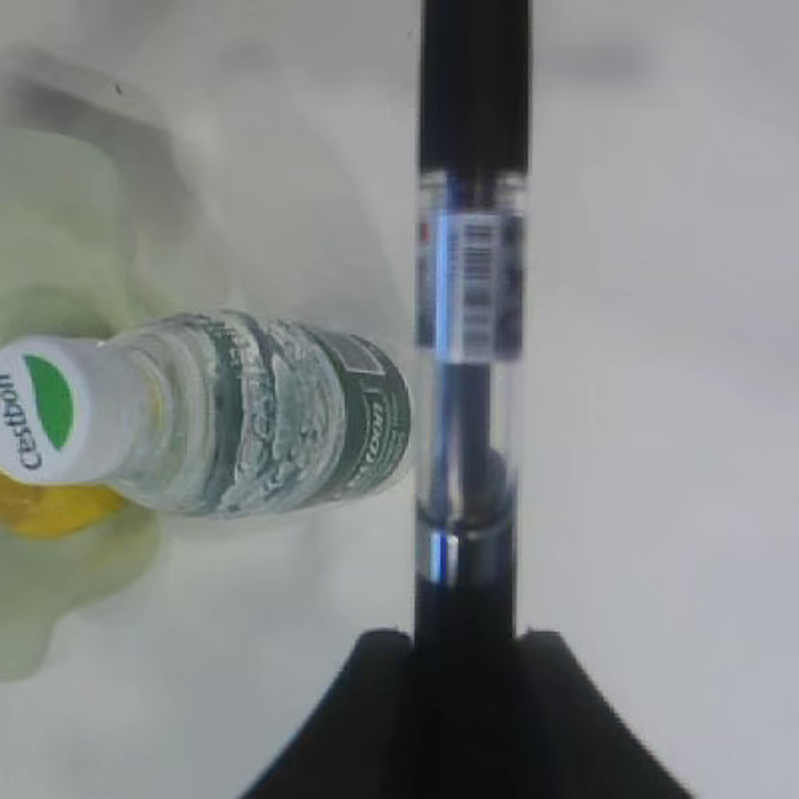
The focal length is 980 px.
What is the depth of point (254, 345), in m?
0.264
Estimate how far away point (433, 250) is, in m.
0.099
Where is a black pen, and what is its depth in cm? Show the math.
Location: (475, 58)
Opposite edges: (417, 476), (516, 477)
Size in the image = √((516 - 417)² + (477 - 476)²) = 99 px
True size ≈ 1.0 cm
Distance from the camera = focal length × true size / size in the image = 980 × 1.0 / 99 = 9.9 cm
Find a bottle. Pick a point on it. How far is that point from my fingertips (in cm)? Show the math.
Where the fingertips would meet: at (461, 704), depth ≈ 12.0 cm
Bottle: at (224, 413), depth ≈ 24.8 cm
Forward = object depth - fingertip depth = 24.8 - 12.0 = 12.8 cm
Right of the fingertips ≈ -5.8 cm
Down from the fingertips ≈ -4.0 cm
Distance = √(forward² + right² + down²) = √(12.8² + (-5.8)² + (-4.0)²) = 14.6 cm
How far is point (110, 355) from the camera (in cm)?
22.3
